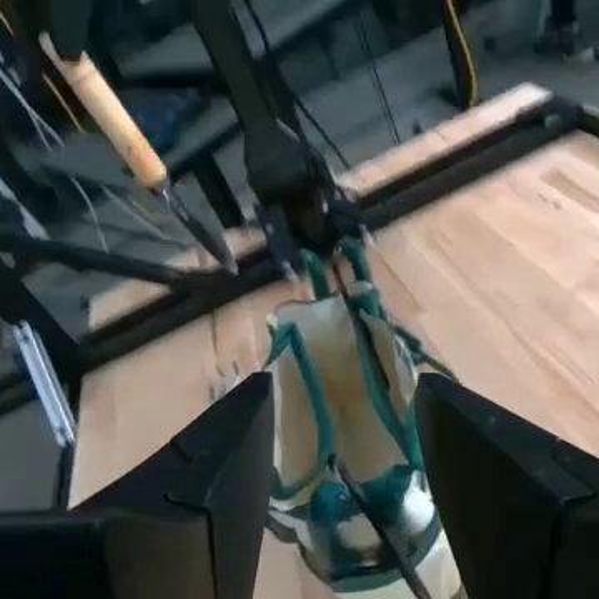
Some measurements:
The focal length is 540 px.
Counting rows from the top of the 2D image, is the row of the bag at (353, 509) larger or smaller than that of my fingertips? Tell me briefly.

The row number is larger for the bag at (353, 509).

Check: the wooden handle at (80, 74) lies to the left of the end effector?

yes

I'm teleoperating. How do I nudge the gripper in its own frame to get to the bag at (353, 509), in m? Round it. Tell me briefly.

Shift 0.01 metres right, 0.13 metres down and 0.11 metres forward.

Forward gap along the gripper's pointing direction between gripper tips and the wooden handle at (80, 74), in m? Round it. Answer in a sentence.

The gripper's remaining advance to be level with the wooden handle at (80, 74) is 0.22 metres.

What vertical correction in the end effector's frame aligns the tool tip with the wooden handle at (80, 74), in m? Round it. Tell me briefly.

You'd move 0.07 metres up.

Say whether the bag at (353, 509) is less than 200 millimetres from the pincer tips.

yes

